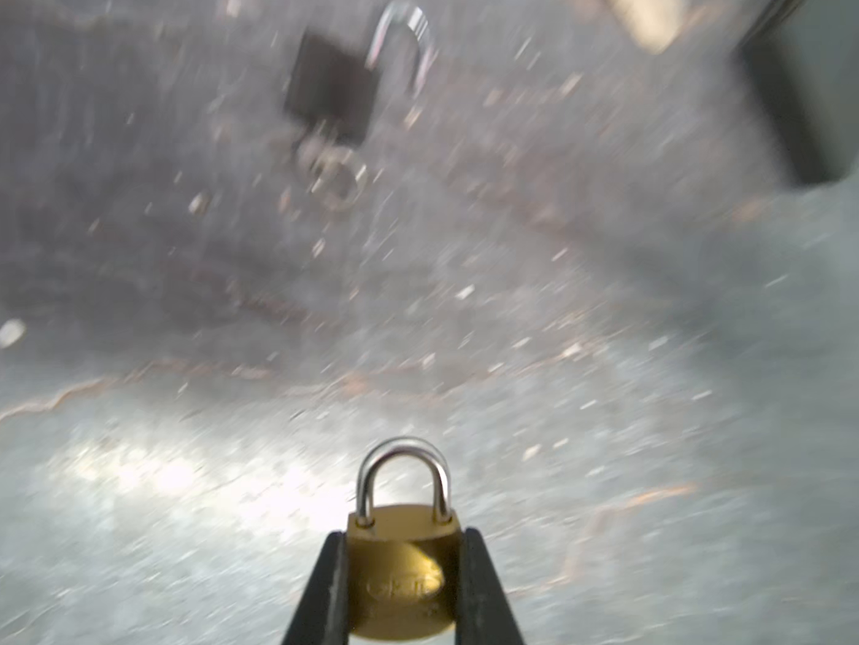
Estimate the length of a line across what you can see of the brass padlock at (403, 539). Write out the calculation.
Real size ≈ 2.4 cm
Endpoints: (346, 539), (461, 539)
Size in the image = 461 − 346 = 115 px
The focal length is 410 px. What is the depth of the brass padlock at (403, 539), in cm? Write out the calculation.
Depth = focal length × real size / size in the image = 410 × 2.4 / 115 = 8.6 cm
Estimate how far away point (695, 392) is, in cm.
26.1
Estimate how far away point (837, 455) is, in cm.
32.6
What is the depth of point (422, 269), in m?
0.188
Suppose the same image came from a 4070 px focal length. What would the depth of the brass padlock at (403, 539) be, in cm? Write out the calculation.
Depth = focal length × real size / size in the image = 4070 × 2.4 / 115 = 84.9 cm
